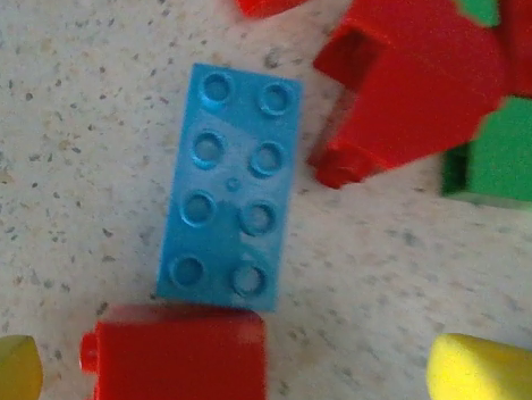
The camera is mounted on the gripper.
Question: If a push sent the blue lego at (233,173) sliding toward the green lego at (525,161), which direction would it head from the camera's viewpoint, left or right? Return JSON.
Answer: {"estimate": "right"}

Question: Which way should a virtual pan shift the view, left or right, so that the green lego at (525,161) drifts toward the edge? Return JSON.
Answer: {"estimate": "left"}

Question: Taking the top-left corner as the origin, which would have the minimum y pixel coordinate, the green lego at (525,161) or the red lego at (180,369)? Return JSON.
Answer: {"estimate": "the green lego"}

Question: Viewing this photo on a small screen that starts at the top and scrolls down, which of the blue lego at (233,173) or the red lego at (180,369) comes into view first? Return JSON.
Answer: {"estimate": "the blue lego"}

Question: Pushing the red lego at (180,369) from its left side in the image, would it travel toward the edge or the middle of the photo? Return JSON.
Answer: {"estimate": "the middle"}

